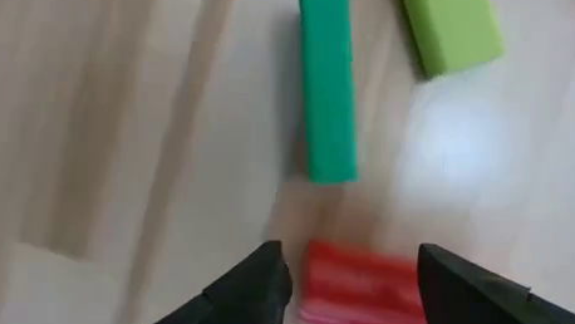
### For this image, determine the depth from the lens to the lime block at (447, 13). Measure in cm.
Around 13 cm

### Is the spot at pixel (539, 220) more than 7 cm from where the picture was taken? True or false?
True

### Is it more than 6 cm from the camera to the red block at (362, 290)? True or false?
True

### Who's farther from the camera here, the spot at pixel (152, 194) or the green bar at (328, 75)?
The spot at pixel (152, 194)

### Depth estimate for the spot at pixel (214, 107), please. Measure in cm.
Around 15 cm

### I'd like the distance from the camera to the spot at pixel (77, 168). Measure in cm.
Around 15 cm

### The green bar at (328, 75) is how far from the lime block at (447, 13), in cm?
Around 5 cm

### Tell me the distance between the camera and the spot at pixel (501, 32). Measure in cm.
Around 14 cm

